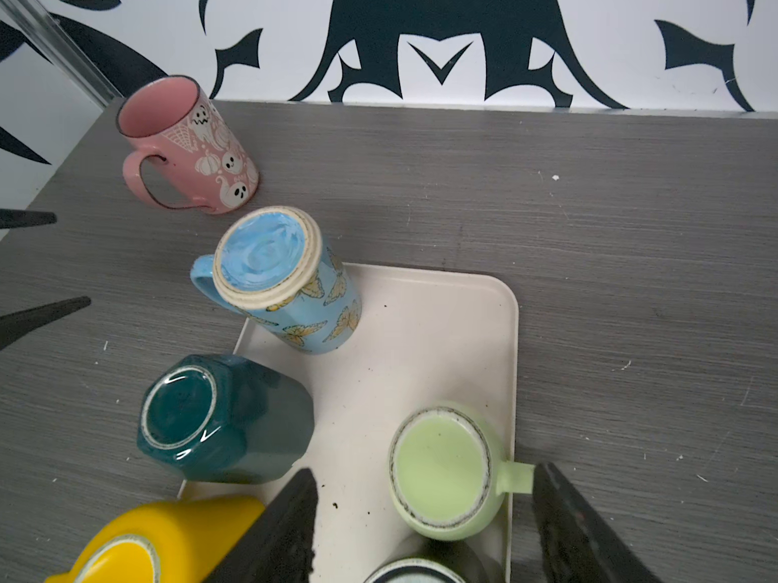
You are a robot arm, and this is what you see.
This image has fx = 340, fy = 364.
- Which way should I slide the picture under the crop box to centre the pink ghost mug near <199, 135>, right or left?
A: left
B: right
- B
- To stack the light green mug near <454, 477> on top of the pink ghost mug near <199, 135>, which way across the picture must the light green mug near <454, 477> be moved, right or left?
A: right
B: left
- B
